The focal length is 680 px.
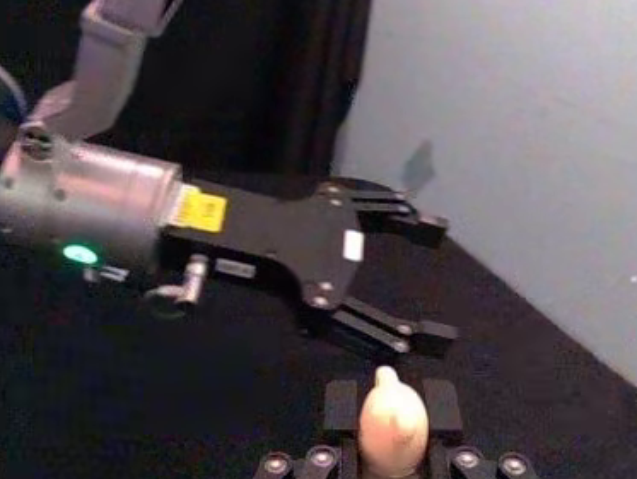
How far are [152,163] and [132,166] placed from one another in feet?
0.034

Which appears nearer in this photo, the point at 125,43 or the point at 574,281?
the point at 125,43

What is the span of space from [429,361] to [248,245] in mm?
229

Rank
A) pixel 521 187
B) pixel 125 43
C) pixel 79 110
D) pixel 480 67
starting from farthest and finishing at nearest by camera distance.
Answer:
pixel 480 67 > pixel 521 187 > pixel 79 110 > pixel 125 43

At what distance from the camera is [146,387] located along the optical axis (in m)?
0.426

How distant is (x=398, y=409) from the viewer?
145 millimetres

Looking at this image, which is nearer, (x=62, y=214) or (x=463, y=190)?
(x=62, y=214)

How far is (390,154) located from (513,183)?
252 millimetres

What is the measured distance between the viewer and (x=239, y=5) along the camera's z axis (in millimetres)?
907

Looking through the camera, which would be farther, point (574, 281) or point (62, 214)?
point (574, 281)

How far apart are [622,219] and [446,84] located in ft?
0.956

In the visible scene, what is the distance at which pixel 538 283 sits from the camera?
0.622 meters

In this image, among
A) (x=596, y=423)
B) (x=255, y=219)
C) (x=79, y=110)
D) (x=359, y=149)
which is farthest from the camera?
(x=359, y=149)

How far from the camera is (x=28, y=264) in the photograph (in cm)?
53.1

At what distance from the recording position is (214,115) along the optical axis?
96.2 centimetres

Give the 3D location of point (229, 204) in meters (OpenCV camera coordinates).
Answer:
(-0.044, -0.018, 0.343)

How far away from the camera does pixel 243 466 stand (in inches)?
14.91

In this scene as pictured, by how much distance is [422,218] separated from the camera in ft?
1.232

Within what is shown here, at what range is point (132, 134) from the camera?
0.932 metres

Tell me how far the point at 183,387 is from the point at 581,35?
1.416 feet

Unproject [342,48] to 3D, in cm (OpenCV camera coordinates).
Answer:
(3.4, -26.8, 92.8)

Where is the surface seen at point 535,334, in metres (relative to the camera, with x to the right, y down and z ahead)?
(0.184, 0.080, 0.568)

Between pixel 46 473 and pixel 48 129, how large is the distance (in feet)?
0.575
